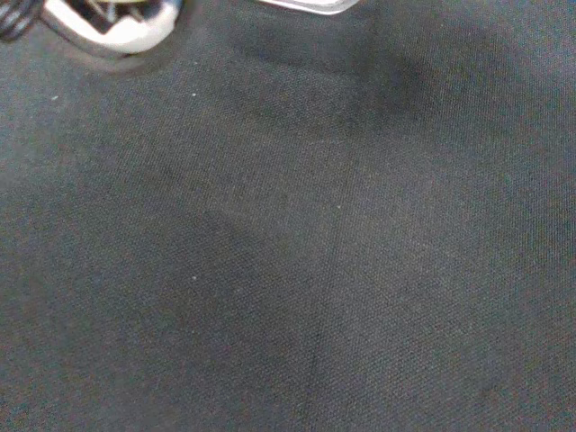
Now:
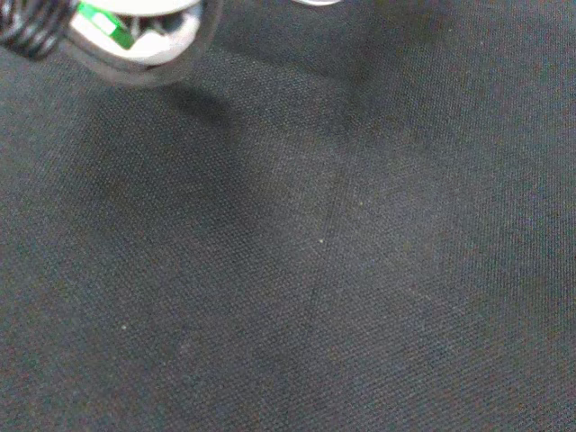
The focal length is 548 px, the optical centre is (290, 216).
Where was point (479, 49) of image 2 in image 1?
[467, 40]
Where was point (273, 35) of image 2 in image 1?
[293, 43]
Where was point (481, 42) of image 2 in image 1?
[470, 33]
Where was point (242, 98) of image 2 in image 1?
[271, 97]
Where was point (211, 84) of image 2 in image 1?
[245, 87]
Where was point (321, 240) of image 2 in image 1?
[339, 206]
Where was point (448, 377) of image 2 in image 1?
[442, 305]
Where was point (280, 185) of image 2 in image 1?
[304, 165]
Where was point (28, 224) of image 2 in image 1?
[117, 206]
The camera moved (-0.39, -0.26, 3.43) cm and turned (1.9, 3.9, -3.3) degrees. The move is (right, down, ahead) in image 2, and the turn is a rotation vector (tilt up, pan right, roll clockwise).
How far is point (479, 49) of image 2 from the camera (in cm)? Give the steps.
In image 1: (467, 40)
Lens distortion: small
Without the rotation = (467, 40) rotated by (-1.9, -3.9, 3.3) degrees = (434, 72)
Shift in x = 434 - 479 = -45 px
Pixels from centre = 434 - 290 = 144 px
Depth = (focal length × move right - pixels from centre × move ahead) / shift = (548 × (-0.39) - 144 × 3.43) / (-45) = (-213.72 - 493.92) / (-45) = -707.64 / (-45) = 15.7 cm
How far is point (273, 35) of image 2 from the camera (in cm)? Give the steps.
In image 1: (293, 43)
Lens distortion: small
Without the rotation = (293, 43) rotated by (-1.9, -3.9, 3.3) degrees = (265, 62)
Shift in y = 62 - 35 = 27 px
Pixels from centre = 62 - 216 = -154 px
Depth = (focal length × move down - pixels from centre × move ahead) / shift = (548 × (-0.26) - (-154) × 3.43) / 27 = (-142.48 - (-528.22)) / 27 = 385.74 / 27 = 14.3 cm
